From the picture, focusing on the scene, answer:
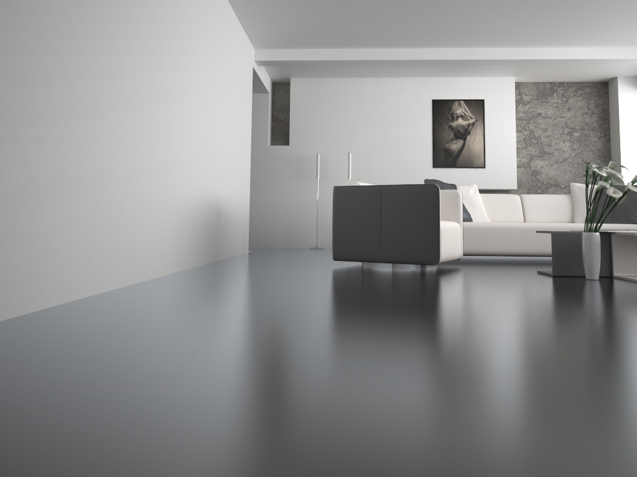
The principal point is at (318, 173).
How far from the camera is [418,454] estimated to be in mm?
828

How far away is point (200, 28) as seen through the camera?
436cm

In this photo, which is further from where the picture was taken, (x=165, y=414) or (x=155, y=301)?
(x=155, y=301)

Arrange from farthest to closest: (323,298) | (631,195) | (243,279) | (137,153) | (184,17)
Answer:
(631,195) > (184,17) > (243,279) > (137,153) > (323,298)

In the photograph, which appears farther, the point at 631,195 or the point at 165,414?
the point at 631,195

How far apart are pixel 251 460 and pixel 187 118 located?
11.3 feet

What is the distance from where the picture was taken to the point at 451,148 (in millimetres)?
7873

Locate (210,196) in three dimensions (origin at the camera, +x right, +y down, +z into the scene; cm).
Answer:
(-93, 20, 471)

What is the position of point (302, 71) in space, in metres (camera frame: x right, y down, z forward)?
(-0.23, -1.44, 7.75)

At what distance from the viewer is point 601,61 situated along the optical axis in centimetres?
665

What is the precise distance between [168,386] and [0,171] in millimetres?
1151

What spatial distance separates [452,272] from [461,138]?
4140 millimetres

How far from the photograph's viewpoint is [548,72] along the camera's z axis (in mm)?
7661

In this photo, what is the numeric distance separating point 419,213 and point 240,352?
2.87 meters

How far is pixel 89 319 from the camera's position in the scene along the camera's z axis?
1933 millimetres

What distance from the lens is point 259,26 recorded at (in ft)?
19.7

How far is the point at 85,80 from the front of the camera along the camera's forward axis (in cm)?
247

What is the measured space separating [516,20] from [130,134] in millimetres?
4386

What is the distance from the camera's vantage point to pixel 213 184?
15.8 ft

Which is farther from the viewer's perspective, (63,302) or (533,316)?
(63,302)

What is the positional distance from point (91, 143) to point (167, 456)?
6.54ft

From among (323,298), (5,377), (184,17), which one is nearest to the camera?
(5,377)

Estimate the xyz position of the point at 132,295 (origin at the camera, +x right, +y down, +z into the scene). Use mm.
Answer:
(-869, 577, 2562)
